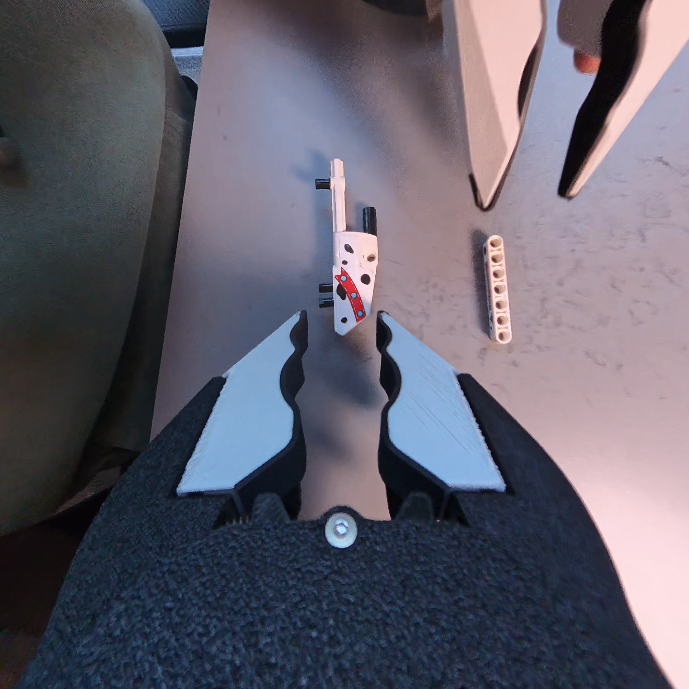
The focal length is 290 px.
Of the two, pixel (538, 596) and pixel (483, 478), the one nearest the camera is pixel (538, 596).
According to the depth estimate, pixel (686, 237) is 14.3 cm from the camera.
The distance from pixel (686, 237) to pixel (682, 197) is 2.0 cm.
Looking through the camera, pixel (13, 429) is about 13.2 cm away.
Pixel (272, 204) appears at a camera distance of 17.5 cm.
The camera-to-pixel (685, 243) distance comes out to 14.3 cm.
